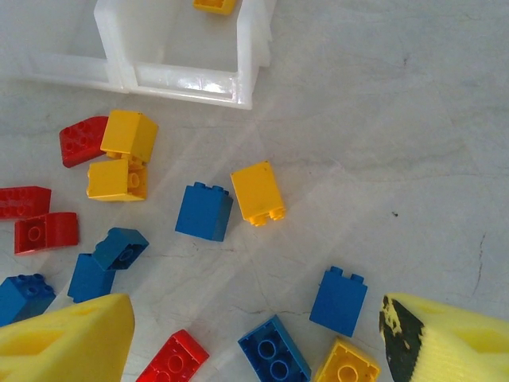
If the arm must grab whichever item is horizontally nearer the right edge of the image, which does it take, the blue lego at (205,208) or the blue brick at (339,298)?
The blue brick
A person stands opposite the camera, facing it. Is 'reach right from the blue lego at (205,208)' the right advice for getting the blue brick at (339,298)?
No
A scan reads the image's pixels row by row starting from the top. Which does it reach first, the blue brick at (339,298) or the blue lego at (205,208)?
The blue lego
Which side of the photo, bottom or top, should a crop start from so that the blue brick at (339,298) disappears before the blue lego at (205,208)?
Bottom
